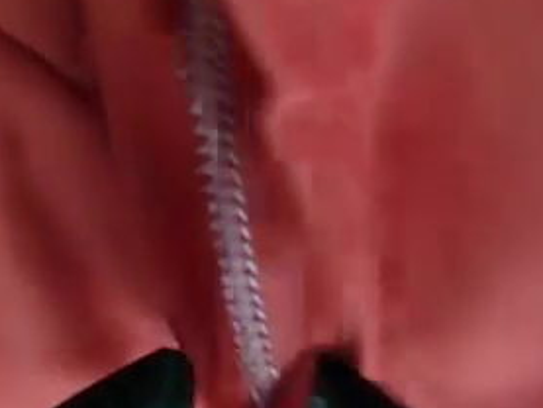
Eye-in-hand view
The depth of the point at (228, 83) is 117 mm.
The estimated depth of the point at (475, 140) from the camera is 124 mm.
The point at (251, 318) has a depth from the camera of 127 mm.
Between the point at (236, 287) and the point at (530, 175), the distance is 43 mm.
Looking through the camera, the point at (236, 287) is about 126 mm away.
The distance between the lens and the point at (46, 277) is 124 mm.
